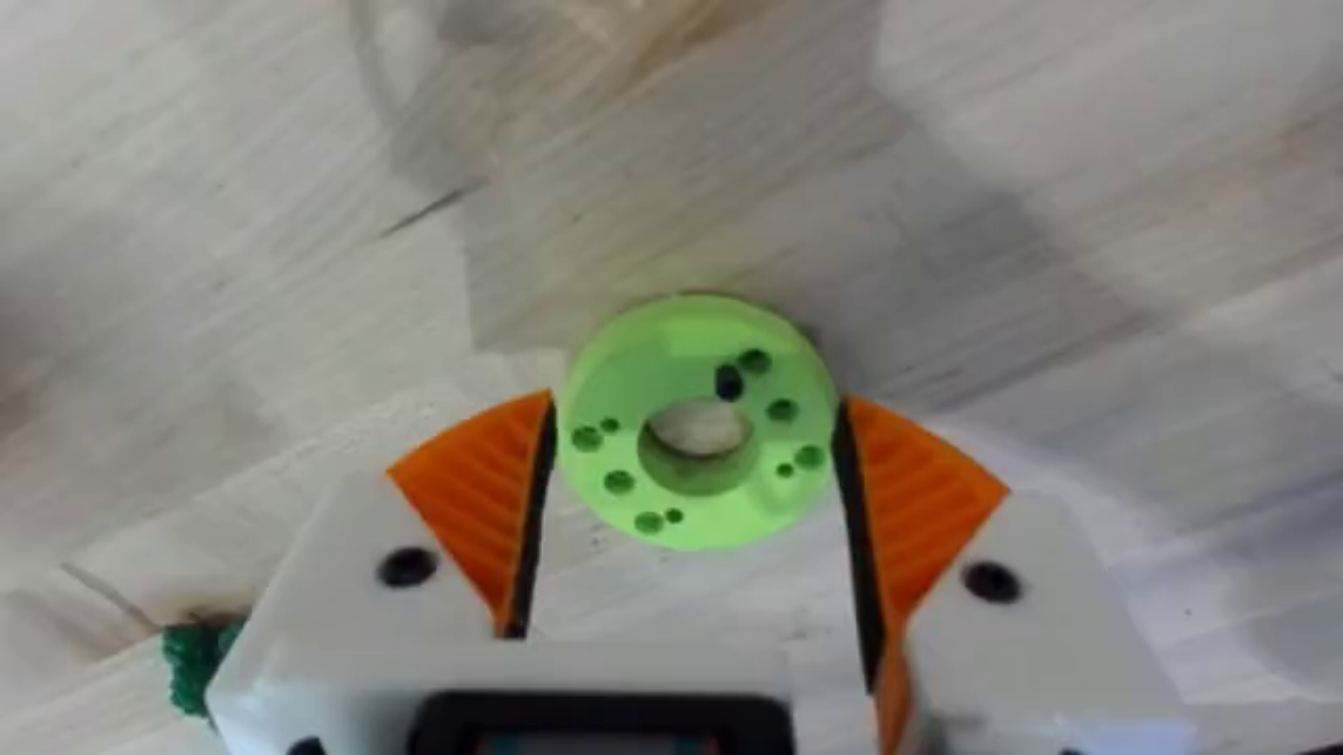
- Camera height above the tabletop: 20.5 centimeters
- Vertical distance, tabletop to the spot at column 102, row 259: 0.0 centimeters
